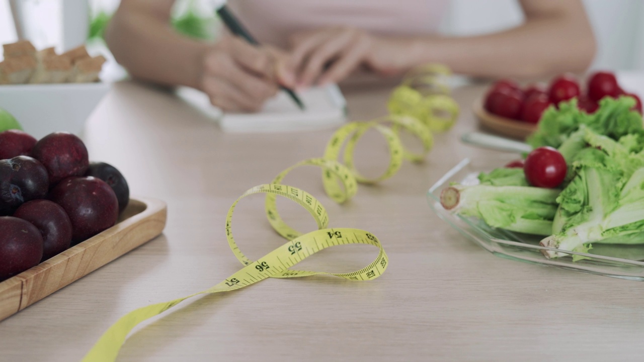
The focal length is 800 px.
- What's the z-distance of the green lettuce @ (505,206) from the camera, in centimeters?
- 68.7cm
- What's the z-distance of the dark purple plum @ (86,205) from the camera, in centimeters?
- 63.8cm
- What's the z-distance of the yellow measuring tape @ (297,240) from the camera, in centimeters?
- 67.4cm
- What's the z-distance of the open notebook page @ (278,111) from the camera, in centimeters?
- 117.8cm
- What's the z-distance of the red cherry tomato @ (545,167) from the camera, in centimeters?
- 70.3cm
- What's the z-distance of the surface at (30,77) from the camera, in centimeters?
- 87.7cm
